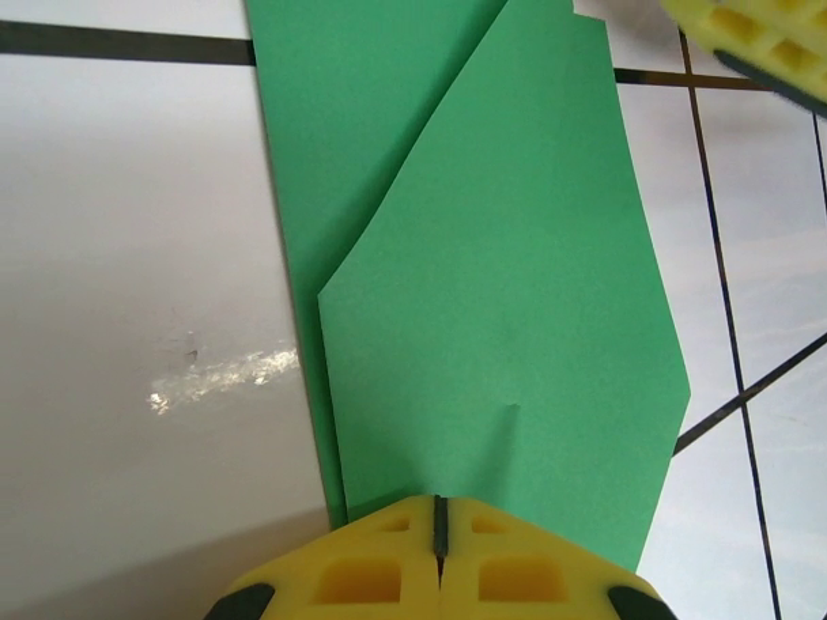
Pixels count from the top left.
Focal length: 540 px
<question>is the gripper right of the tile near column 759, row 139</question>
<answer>No.</answer>
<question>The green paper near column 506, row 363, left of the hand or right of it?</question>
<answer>I'm going with right.</answer>
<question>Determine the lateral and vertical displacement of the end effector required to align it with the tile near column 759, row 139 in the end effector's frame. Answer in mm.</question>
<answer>The gripper should go 113mm to the right and 49mm up.</answer>
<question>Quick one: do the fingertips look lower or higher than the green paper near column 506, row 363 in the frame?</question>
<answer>The fingertips are lower in the frame.</answer>
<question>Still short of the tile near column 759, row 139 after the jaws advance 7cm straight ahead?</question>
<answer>Yes.</answer>
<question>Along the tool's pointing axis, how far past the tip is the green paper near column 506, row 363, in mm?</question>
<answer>It's 25mm.</answer>
